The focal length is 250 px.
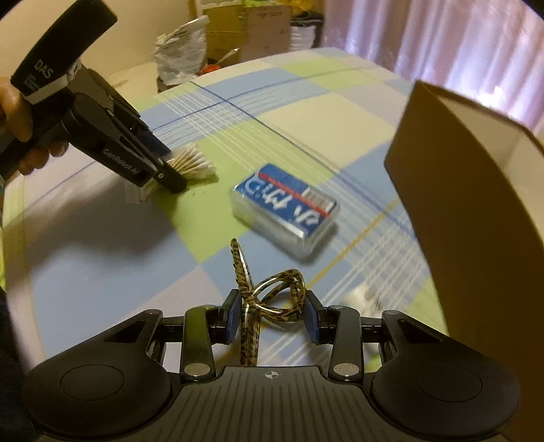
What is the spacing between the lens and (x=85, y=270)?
0.192 meters

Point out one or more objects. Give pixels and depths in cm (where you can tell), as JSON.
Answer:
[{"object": "leopard-print knotted hair tie", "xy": [250, 339]}, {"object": "blue label", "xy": [285, 211], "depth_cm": 20.1}, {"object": "brown cardboard container", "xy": [476, 204], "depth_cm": 14.4}, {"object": "swabs", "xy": [193, 163], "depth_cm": 24.0}]

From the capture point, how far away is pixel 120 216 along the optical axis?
228mm

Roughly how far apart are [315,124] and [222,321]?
31.1 cm

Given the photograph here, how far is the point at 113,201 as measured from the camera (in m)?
0.238

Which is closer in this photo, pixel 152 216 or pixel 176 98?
pixel 152 216

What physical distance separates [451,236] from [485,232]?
40mm

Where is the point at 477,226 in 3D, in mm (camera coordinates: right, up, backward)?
(157, 7, -145)

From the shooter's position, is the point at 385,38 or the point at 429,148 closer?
the point at 429,148

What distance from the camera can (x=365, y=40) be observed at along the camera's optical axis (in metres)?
1.065

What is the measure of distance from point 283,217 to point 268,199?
0.86 inches

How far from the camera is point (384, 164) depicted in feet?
0.938

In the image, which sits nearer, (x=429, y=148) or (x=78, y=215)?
(x=429, y=148)

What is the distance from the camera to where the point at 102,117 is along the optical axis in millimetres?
132

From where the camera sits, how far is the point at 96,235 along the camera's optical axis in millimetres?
214

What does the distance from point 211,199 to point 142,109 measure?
10.01 inches

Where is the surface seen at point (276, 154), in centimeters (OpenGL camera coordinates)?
(0.8, 9.6, -28.7)

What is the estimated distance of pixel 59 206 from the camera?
9.15 inches
